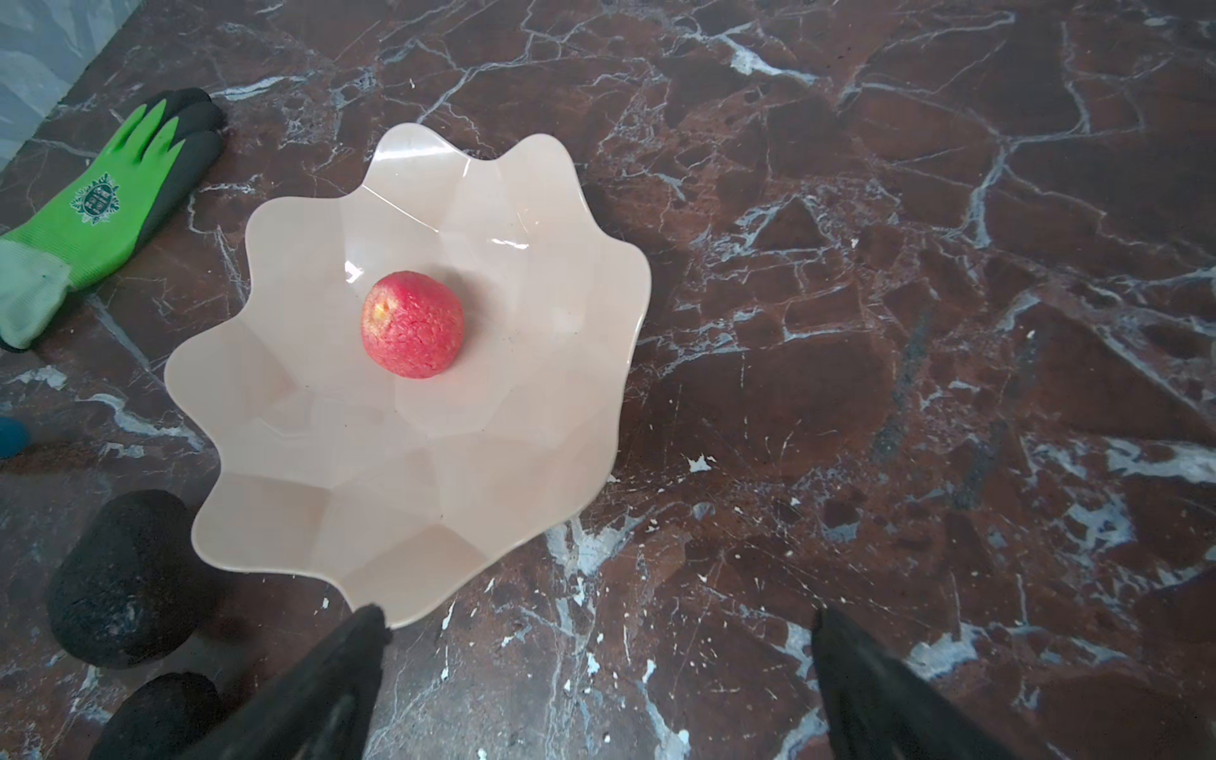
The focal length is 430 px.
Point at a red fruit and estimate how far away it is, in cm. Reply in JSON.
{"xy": [411, 307], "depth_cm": 23.2}
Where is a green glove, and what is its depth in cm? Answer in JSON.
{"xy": [107, 212], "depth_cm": 35.5}
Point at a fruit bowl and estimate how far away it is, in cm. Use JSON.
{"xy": [386, 481], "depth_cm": 24.3}
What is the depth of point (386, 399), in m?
0.272
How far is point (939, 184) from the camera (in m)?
0.275
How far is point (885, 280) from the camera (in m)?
0.260
